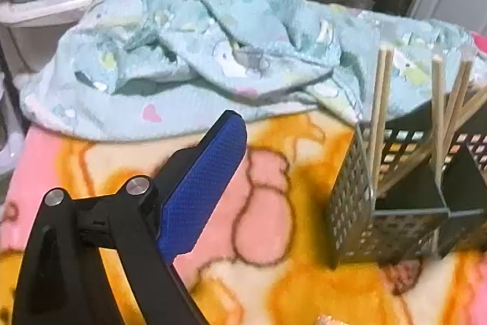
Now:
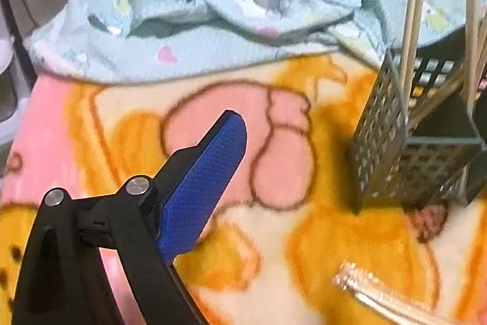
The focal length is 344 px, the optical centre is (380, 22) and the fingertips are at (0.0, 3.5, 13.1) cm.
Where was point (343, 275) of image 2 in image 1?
out of view
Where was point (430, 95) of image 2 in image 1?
[402, 161]
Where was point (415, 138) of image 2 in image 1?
[381, 211]
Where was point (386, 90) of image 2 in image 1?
[361, 152]
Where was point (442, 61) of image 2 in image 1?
[412, 132]
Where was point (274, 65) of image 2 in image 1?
[254, 125]
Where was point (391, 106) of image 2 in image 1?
[364, 170]
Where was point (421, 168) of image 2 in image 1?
[398, 225]
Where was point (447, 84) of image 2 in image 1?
[417, 153]
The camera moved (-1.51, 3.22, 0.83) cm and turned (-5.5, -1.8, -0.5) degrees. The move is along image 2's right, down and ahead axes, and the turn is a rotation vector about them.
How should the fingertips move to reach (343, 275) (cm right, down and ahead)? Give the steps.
In image 1: out of view, so can't triangulate
Estimated depth ≈ 20.0 cm
Right of the camera ≈ -2.7 cm
Down from the camera ≈ 18.5 cm
From the fingertips = (right, down, depth) - fingertips = (-2.7, 18.5, 20.0) - (0.0, 3.5, 13.1) = (-2.7, 15.0, 6.9) cm
Between the fingers? no
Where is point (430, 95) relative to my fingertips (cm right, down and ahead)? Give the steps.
In image 1: (402, 161)
Lens distortion: too large to triangulate
Estimated depth ≈ 27.8 cm
Right of the camera ≈ 4.1 cm
Down from the camera ≈ 6.1 cm
From the fingertips = (right, down, depth) - fingertips = (4.1, 6.1, 27.8) - (0.0, 3.5, 13.1) = (4.1, 2.6, 14.7) cm
Between the fingers? no
